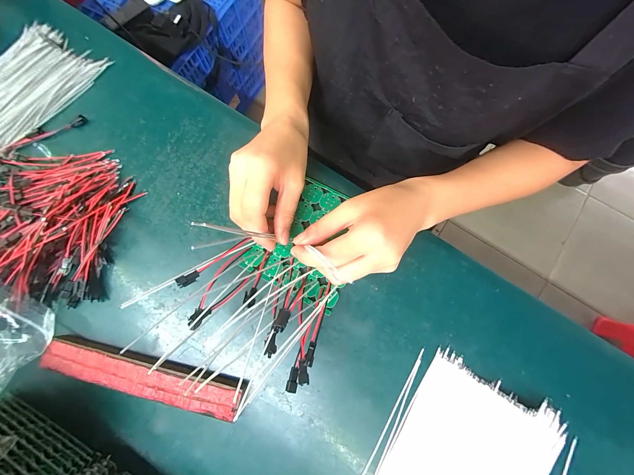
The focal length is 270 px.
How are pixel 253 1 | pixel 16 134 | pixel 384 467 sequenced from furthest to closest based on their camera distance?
pixel 253 1 → pixel 16 134 → pixel 384 467

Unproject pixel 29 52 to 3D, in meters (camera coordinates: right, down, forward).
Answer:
(-0.353, -0.227, 0.330)

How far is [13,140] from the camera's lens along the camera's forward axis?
12.58 inches

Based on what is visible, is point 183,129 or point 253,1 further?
point 253,1

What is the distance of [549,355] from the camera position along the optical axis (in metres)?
0.263

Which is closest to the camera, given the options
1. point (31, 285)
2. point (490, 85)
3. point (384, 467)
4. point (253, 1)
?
point (490, 85)

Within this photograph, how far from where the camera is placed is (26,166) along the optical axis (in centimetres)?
31.3

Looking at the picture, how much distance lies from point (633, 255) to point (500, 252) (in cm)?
45.0

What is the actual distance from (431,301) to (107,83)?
473 millimetres

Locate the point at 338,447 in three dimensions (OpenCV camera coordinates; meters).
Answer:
(0.020, 0.195, 0.250)

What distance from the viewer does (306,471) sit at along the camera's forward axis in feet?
0.808

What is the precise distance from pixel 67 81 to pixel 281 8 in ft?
0.927

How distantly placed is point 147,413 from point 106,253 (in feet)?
0.559

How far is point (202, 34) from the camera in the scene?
0.778 meters

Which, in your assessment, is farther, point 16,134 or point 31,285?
point 16,134

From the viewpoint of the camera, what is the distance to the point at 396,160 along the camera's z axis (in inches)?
14.63

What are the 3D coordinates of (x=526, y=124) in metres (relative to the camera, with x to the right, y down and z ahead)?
(0.186, -0.100, 0.239)

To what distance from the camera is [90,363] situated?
0.256 metres

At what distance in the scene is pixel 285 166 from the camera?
0.238m

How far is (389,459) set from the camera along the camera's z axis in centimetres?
24.6

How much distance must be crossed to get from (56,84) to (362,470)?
551mm

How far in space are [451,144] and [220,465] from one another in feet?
1.246

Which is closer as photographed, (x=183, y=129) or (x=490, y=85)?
(x=490, y=85)
